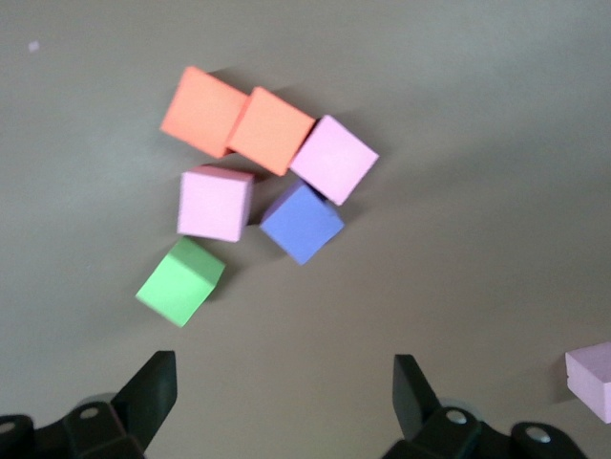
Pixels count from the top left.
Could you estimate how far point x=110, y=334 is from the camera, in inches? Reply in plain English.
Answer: Along the camera's viewing axis, point x=110, y=334 is 18.2 inches out.
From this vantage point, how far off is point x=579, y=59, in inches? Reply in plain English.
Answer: The estimated depth of point x=579, y=59 from the camera is 15.3 inches.
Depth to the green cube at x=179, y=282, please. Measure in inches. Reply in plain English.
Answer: From the viewpoint of this photo, the green cube at x=179, y=282 is 15.0 inches away.
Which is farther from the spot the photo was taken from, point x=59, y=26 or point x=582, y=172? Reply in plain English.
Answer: Measured from the camera, the farther of point x=59, y=26 and point x=582, y=172 is point x=582, y=172.
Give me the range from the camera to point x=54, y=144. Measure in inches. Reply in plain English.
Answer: The estimated depth of point x=54, y=144 from the camera is 15.6 inches.
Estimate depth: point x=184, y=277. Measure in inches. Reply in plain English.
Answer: Seen from the camera, point x=184, y=277 lies at a depth of 14.9 inches.
